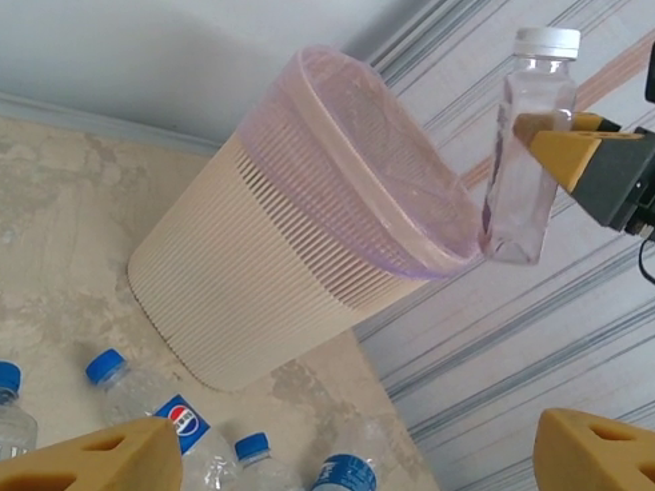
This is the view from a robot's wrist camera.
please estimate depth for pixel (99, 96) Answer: 75.0 cm
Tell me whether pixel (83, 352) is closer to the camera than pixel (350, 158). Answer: No
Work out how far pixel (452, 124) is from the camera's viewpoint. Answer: 83.2 cm
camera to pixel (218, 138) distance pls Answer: 97.2 cm
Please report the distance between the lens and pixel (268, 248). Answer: 46.3 cm
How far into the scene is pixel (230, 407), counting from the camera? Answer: 56.9 cm
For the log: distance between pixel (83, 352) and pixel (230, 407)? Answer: 16.6 cm
